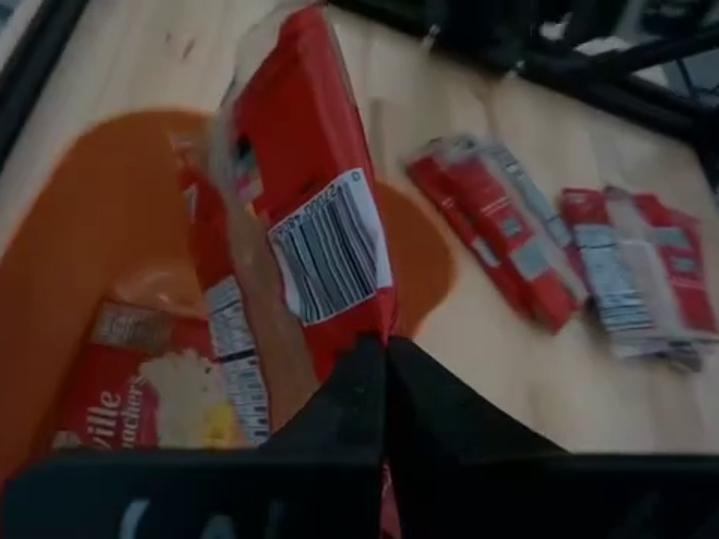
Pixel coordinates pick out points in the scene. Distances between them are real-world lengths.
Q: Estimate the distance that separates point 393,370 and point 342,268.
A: That's roughly 1.3 in.
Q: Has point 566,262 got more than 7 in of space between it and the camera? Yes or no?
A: Yes.
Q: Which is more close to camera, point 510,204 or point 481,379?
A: Point 481,379 is in front.
